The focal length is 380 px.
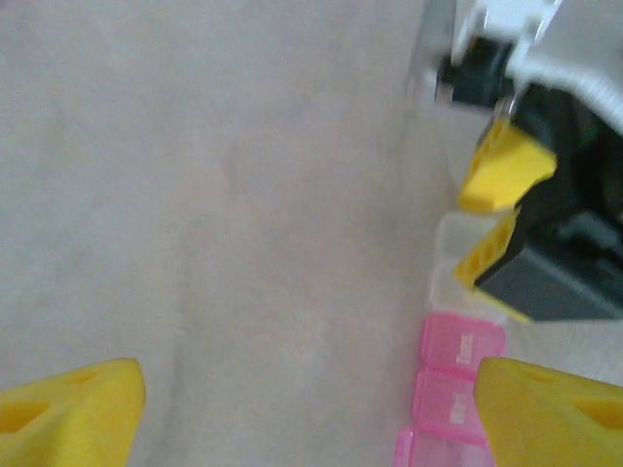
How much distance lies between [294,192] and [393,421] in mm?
148

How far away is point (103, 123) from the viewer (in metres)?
0.275

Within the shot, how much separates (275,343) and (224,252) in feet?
0.213

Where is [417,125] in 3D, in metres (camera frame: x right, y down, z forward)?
(0.076, -0.075, 0.262)

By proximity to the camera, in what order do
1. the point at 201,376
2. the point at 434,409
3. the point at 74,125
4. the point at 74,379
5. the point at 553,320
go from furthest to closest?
the point at 74,125 → the point at 201,376 → the point at 434,409 → the point at 553,320 → the point at 74,379

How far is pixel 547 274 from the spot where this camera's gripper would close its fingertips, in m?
0.104

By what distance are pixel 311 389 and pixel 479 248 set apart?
0.118 metres

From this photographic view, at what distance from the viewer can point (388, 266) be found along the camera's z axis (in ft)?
0.764

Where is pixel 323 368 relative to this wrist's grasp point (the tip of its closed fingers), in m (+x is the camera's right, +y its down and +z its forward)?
(0.009, 0.041, 0.124)

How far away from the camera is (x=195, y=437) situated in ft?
0.683

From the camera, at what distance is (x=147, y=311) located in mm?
231

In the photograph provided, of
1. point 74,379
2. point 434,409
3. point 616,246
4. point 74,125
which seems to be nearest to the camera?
point 74,379

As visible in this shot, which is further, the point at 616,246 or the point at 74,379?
the point at 616,246

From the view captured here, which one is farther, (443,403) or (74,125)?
(74,125)

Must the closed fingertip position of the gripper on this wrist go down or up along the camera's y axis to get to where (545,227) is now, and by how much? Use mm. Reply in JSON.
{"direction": "up", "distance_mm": 38}

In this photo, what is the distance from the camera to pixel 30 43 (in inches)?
11.91

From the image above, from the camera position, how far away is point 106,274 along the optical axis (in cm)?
24.0

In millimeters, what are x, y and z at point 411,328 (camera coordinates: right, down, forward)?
(61, 54, 221)

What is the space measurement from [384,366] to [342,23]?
0.822 ft

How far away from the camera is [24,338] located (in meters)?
0.230

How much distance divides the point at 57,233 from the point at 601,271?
11.60 inches

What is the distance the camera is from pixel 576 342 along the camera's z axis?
21.4 centimetres

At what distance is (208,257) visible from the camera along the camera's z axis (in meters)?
0.240

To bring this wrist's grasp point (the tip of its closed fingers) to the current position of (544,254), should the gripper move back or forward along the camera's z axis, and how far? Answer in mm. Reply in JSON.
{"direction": "forward", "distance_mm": 45}

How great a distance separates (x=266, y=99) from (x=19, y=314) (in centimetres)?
21.3

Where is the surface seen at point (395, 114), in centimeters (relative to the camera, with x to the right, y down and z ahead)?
(6.3, -8.4, 26.6)
